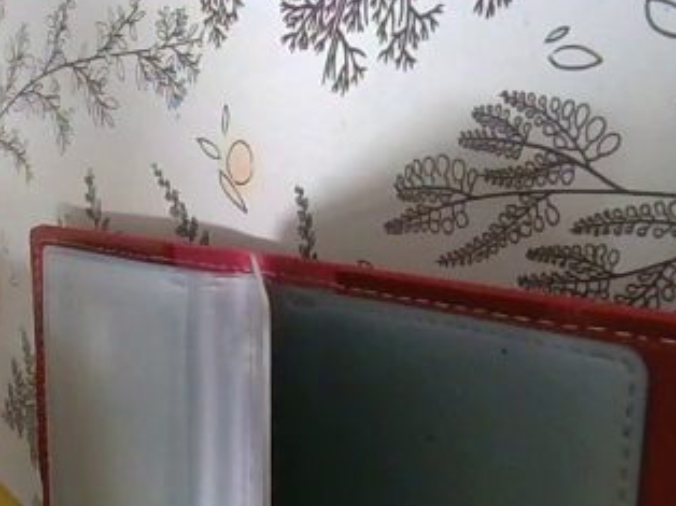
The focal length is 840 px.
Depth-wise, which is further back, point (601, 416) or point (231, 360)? point (231, 360)
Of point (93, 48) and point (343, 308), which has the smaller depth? point (343, 308)
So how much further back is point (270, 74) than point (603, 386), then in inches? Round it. roughly 2 in
